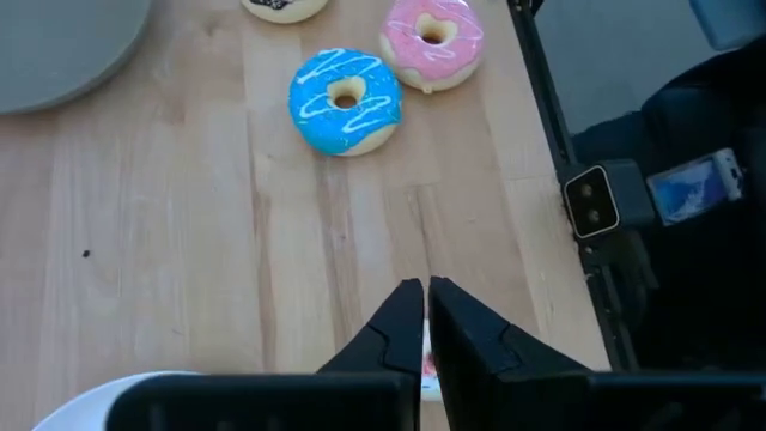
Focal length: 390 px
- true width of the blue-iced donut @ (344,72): 0.079 m
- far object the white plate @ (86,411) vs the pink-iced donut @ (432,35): the pink-iced donut
